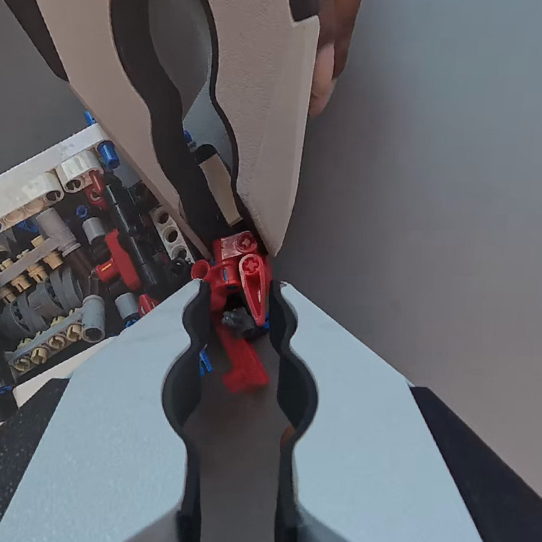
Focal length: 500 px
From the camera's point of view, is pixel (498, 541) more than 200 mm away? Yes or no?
No.
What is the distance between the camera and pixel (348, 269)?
17.5 cm.
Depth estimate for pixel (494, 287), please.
16.0 cm.
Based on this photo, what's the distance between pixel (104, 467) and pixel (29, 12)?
11.8 cm.
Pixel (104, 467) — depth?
7.2 cm.
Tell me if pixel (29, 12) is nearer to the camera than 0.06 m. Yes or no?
No.
